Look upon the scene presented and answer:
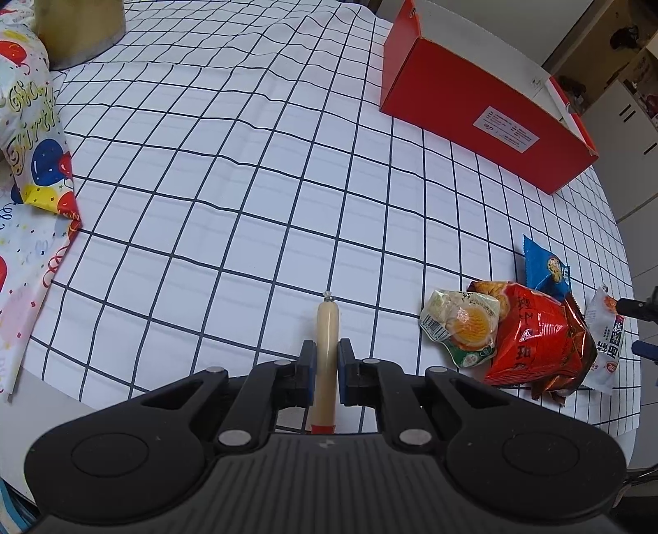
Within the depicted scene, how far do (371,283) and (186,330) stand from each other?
133 mm

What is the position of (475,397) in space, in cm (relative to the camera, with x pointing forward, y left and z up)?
(7.8, -4.5, -3.7)

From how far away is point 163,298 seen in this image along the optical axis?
182mm

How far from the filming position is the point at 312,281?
212 millimetres

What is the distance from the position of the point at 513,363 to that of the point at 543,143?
0.260m

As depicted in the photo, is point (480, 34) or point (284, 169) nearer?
point (284, 169)

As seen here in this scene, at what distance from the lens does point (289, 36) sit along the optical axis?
32.6 centimetres

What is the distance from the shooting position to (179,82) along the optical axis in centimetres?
25.4

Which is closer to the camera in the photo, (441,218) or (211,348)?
(211,348)

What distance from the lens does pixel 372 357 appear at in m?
0.203

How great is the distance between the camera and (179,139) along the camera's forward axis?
0.228 meters

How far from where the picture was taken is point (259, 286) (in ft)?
0.662

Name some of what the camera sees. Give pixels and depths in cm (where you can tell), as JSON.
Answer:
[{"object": "balloon-print gift bag", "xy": [32, 136]}, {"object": "green-white packet", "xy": [460, 324], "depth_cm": 19.4}, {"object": "red open box", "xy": [481, 110], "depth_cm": 25.7}, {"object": "red chip bag", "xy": [534, 341], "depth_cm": 17.4}, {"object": "pale sausage stick", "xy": [327, 328], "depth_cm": 14.9}]

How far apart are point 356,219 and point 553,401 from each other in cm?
26.7

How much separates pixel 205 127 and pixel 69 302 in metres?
0.185

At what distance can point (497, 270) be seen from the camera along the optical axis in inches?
10.23

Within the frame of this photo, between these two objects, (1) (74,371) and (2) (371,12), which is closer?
(1) (74,371)

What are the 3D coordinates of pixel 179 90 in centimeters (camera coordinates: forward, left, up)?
(25.0, 15.0, 18.8)
